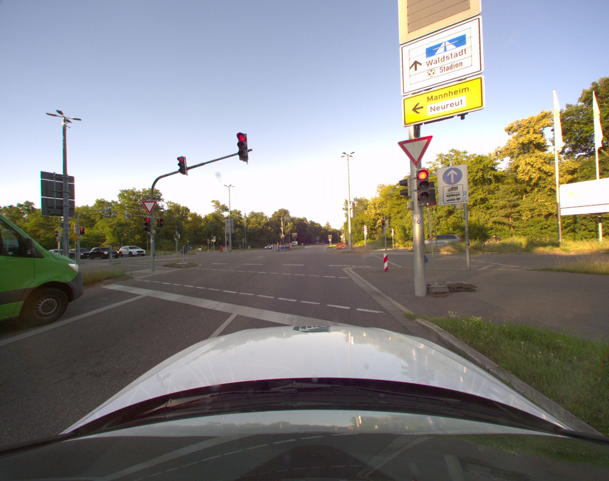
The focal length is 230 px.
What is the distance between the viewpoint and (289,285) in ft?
24.9

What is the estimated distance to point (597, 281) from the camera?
6.40 meters

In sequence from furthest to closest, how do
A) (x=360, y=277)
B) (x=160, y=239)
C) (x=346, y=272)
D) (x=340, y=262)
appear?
(x=160, y=239), (x=340, y=262), (x=346, y=272), (x=360, y=277)

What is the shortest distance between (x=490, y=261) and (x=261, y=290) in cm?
1277

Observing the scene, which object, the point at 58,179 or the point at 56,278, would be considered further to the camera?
the point at 58,179

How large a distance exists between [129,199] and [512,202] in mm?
85848

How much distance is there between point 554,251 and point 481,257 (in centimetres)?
492

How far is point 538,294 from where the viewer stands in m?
5.37

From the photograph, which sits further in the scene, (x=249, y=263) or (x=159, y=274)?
(x=249, y=263)

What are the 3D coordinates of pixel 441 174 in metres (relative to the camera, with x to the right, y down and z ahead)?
(3.21, -1.55, 5.51)

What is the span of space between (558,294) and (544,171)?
131 feet

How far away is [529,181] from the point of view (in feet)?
111

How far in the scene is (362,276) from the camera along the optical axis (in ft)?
30.0

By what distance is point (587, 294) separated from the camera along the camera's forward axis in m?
5.08

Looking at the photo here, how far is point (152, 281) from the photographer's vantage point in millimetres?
9175

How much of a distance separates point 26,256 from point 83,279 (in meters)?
1.20

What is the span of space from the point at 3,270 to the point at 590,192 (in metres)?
26.2

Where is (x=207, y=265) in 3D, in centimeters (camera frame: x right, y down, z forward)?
(-683, 179, 1538)

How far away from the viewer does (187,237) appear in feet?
219

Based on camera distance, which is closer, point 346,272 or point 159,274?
point 346,272

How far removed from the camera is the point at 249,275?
33.7 ft

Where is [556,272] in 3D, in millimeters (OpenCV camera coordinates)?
(8902, 1188, 8200)

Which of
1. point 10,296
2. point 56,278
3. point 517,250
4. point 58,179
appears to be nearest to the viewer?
point 10,296
